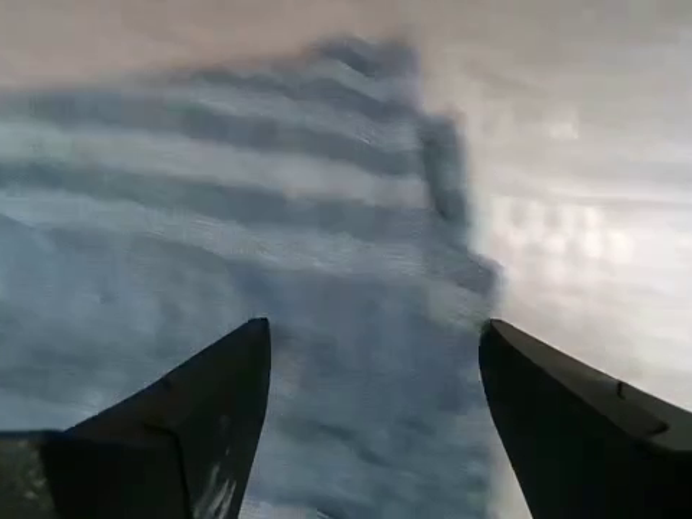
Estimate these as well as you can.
The striped garment located at [199, 216] sits 13.6cm from the camera.
The range from the camera to point [537, 424] is 8.2cm.
The image puts point [460, 302] at a depth of 12.9cm.
